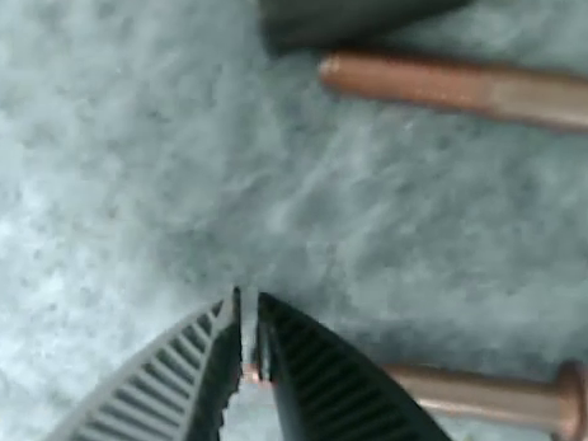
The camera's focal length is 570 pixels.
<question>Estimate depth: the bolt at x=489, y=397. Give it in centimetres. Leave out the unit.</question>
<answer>12.6</answer>
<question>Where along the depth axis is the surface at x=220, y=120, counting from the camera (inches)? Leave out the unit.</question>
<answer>4.8</answer>
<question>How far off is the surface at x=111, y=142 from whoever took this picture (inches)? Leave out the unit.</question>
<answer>4.9</answer>
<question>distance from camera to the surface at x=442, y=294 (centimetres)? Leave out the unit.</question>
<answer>12.9</answer>
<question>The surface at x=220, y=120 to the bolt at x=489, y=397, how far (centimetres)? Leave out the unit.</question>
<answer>8.5</answer>
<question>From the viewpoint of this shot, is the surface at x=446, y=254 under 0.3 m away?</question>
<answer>Yep.</answer>
